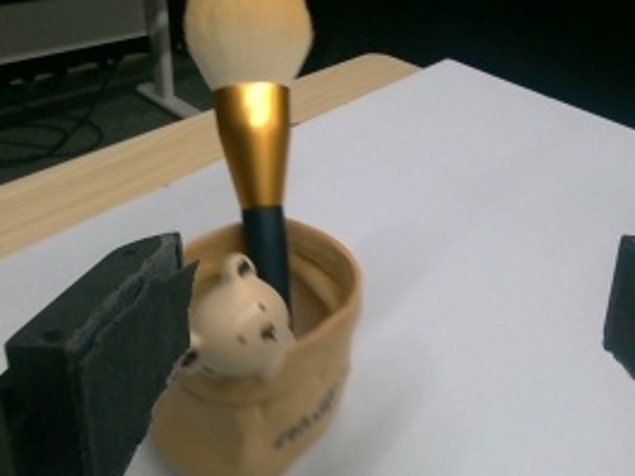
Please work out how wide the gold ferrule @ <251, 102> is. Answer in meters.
About 0.02 m.
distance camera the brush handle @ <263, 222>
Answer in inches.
Approximately 8 in.
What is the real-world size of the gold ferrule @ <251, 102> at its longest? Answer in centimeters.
That's around 5 cm.
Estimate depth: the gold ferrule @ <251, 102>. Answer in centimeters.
Depth: 19 cm.
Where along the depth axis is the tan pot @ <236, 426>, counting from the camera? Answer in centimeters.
The camera is 17 cm from the tan pot @ <236, 426>.
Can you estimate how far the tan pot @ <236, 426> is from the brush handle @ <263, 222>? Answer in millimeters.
~73 mm
